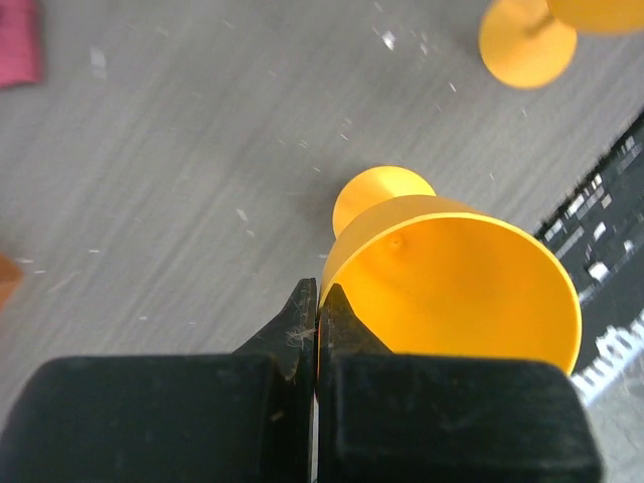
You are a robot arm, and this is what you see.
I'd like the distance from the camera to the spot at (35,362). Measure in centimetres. That's 36.4 centimetres.
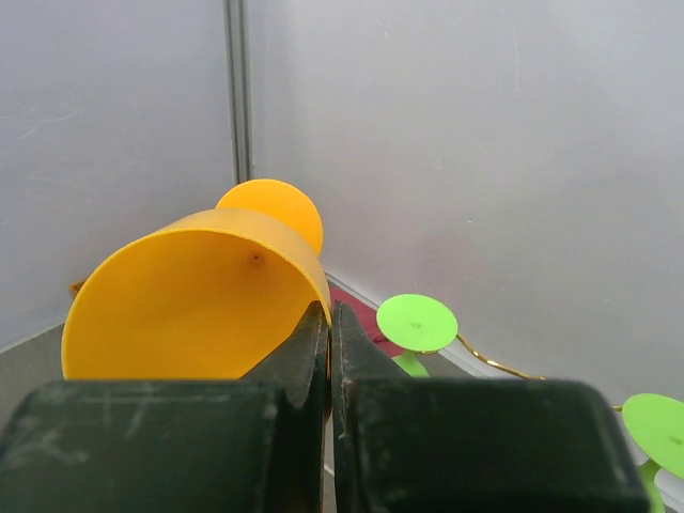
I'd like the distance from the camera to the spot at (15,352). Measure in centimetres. That's 62.8 centimetres.
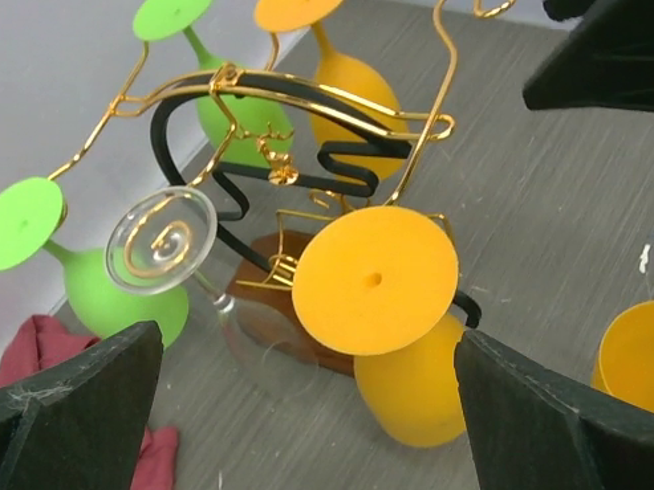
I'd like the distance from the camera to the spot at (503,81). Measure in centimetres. That's 65.5 centimetres.
